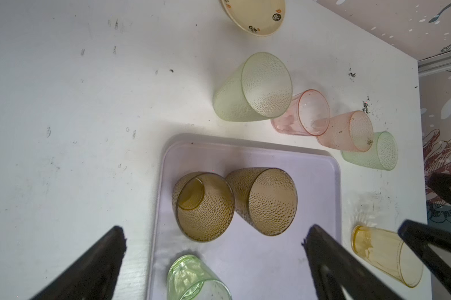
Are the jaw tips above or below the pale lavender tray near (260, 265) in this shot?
Above.
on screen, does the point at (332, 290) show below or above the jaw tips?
Below.
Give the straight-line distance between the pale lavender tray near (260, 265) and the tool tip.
Around 0.306 metres.
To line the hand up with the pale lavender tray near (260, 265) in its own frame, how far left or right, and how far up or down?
0.080 metres right; 0.265 metres down.
